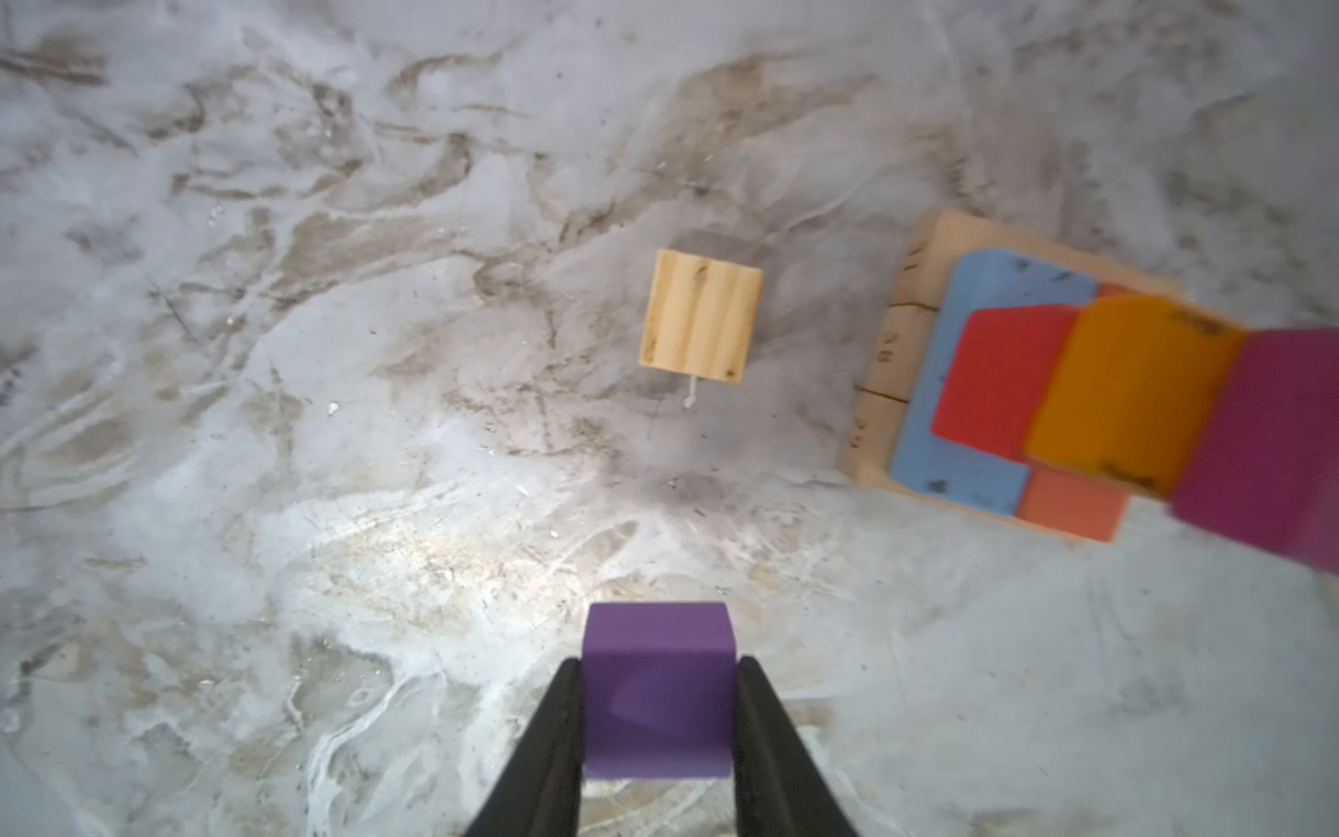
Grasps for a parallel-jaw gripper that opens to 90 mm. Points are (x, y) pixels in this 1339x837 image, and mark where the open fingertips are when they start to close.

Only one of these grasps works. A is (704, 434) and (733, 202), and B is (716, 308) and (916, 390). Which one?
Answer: A

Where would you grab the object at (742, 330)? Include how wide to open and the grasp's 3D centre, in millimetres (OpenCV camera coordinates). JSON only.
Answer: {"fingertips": [[610, 301], [780, 336]], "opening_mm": 52, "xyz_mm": [11, -27, 140]}

